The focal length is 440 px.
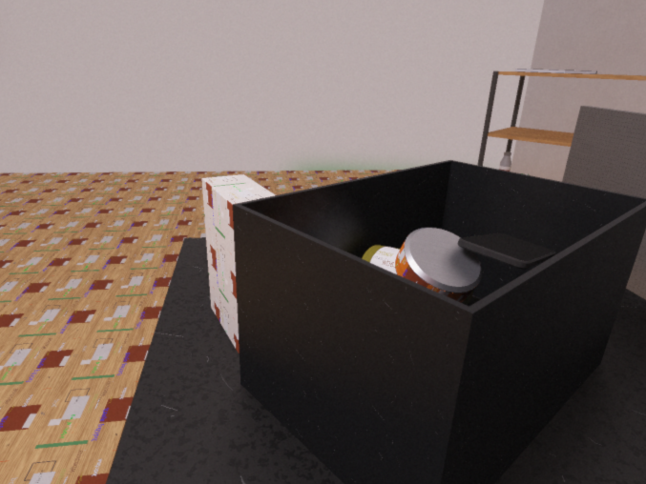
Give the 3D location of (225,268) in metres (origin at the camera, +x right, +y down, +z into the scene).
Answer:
(-0.124, 0.033, 0.556)

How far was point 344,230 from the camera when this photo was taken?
546mm

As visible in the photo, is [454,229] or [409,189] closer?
[409,189]

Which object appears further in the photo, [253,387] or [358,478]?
[253,387]

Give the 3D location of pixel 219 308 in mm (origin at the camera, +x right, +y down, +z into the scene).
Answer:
(-146, 94, 617)

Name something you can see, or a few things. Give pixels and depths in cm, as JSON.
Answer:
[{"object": "can", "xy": [439, 263], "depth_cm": 44.5}]

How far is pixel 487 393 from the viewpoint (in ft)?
1.027

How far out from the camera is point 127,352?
6.218 ft

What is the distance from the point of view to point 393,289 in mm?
295

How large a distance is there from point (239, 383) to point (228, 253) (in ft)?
0.505

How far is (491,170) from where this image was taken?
2.033 feet

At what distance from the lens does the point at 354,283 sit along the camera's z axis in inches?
12.73

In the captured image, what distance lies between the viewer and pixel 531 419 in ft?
1.388

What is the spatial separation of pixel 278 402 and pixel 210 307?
25.8 cm

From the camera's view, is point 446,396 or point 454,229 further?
point 454,229

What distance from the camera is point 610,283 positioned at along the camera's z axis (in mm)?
470

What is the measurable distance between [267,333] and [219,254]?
0.565 ft

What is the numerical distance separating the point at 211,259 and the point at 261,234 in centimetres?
24.0
